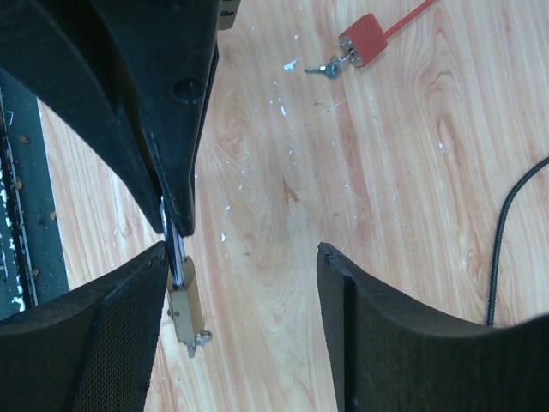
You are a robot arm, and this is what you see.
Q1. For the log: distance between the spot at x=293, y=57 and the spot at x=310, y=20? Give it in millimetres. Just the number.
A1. 39

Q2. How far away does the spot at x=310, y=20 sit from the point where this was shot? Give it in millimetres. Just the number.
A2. 341

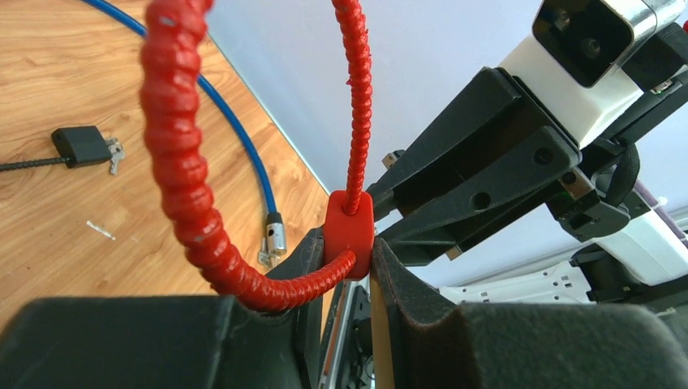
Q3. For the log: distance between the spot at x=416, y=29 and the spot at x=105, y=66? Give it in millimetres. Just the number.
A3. 468

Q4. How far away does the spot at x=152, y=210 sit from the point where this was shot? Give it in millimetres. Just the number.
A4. 353

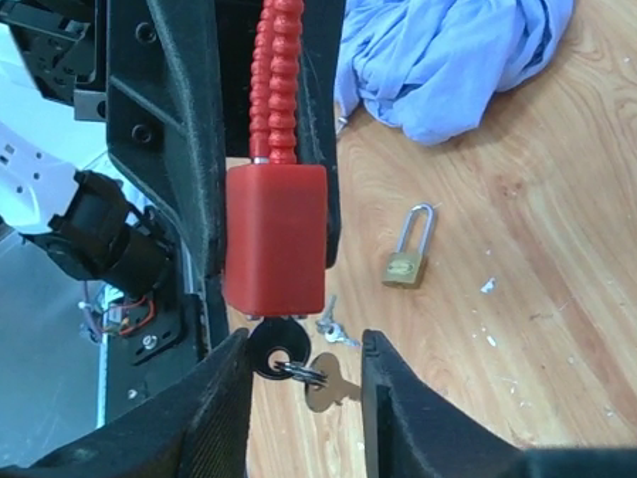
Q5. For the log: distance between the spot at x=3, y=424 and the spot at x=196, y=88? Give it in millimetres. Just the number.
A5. 681

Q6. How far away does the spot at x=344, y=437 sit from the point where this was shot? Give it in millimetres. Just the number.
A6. 431

